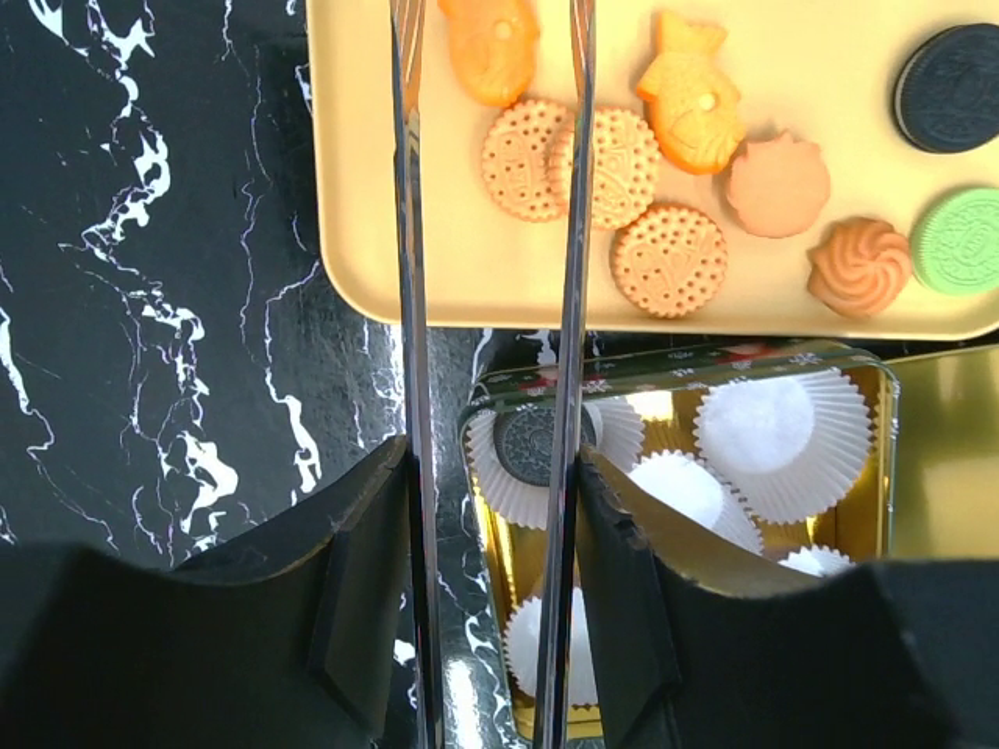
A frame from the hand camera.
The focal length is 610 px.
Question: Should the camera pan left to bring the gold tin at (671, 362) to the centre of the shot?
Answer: no

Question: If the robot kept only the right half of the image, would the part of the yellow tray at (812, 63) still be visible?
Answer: yes

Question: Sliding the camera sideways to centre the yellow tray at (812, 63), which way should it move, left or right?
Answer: right

